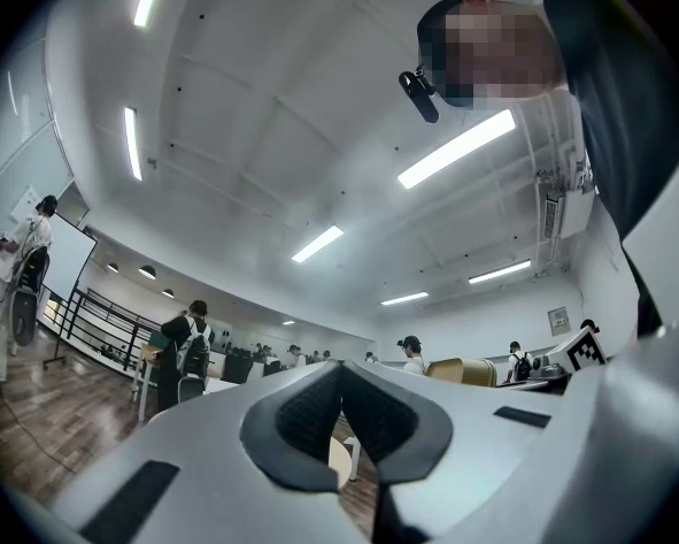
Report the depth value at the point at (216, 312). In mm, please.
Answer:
5120 mm.
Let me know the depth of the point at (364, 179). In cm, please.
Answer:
255.1 cm.
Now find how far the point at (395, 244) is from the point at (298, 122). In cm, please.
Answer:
278.2 cm.
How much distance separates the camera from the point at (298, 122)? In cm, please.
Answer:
193.4 cm.
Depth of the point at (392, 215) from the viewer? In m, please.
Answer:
2.994 m.
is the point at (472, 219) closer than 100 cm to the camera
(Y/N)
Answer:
N.
